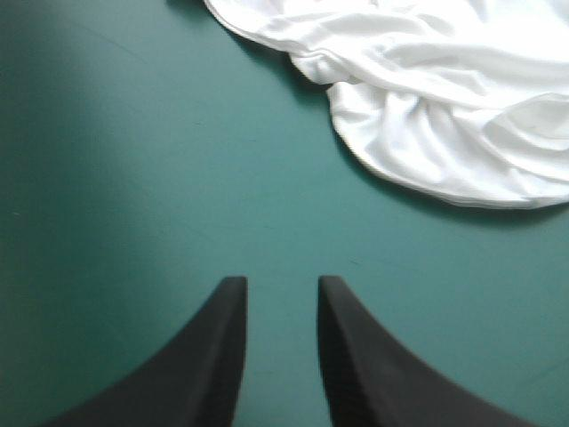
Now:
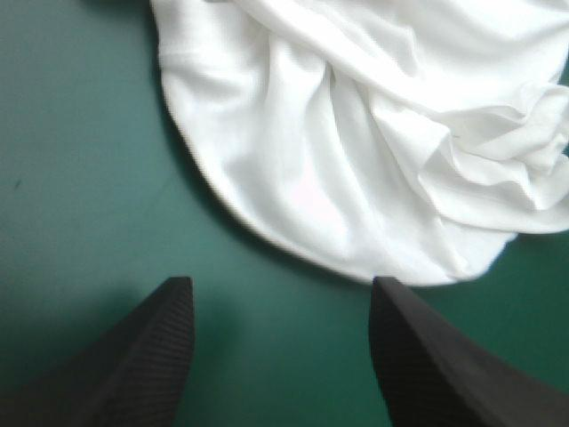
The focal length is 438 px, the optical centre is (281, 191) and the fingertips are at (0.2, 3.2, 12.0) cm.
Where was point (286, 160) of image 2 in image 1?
[393, 137]
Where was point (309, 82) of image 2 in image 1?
[407, 105]
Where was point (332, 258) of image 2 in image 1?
[427, 183]
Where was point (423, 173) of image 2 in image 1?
[489, 138]
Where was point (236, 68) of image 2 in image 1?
[369, 108]
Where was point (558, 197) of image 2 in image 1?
out of view
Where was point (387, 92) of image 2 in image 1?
[461, 104]
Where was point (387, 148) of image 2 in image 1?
[465, 131]
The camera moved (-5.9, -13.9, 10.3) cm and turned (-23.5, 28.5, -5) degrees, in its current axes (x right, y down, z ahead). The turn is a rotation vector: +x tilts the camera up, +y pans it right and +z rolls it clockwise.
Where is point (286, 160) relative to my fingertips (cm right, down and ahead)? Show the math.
In image 1: (393, 137)
Lens distortion: small
Corrected for the turn = (393, 137) rotated by (23.5, -28.5, 5) degrees = (181, -68)
Shift in y = -68 − 160 = -228 px
Pixels from centre = -68 − 191 = -259 px
Depth = (focal length × move down − pixels from centre × move ahead) / shift = (438 × (-13.9) − (-259) × 10.3) / (-228) = (-6088.2 − (-2667.7)) / (-228) = -3420.5 / (-228) = 15.0 cm
Right of the camera = (x − centre x) × depth / focal length = (286 − 281) × 15.0 / 438 = 0.2 cm
Down from the camera = (y − centre y) × depth / focal length = (160 − 191) × 15.0 / 438 = -1.1 cm
From the fingertips = (right, down, depth) − fingertips = (0.2, -1.1, 15.0) − (0.2, 3.2, 12.0) = (0.0, -4.3, 3.0) cm
Would the fingertips close on that exact spot? no
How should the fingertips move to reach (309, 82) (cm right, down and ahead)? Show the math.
In image 1: (407, 105)
Lens distortion: small
Corrected for the turn = (407, 105) rotated by (23.5, -28.5, 5) degrees = (201, -106)
Shift in y = -106 − 82 = -188 px
Pixels from centre = -106 − 191 = -297 px
Depth = (focal length × move down − pixels from centre × move ahead) / shift = (438 × (-13.9) − (-297) × 10.3) / (-188) = (-6088.2 − (-3059.1)) / (-188) = -3029.1 / (-188) = 16.1 cm
Right of the camera = (x − centre x) × depth / focal length = (309 − 281) × 16.1 / 438 = 1.0 cm
Down from the camera = (y − centre y) × depth / focal length = (82 − 191) × 16.1 / 438 = -4.0 cm
From the fingertips = (right, down, depth) − fingertips = (1.0, -4.0, 16.1) − (0.2, 3.2, 12.0) = (0.8, -7.2, 4.1) cm
Would the fingertips close on that exact spot? no
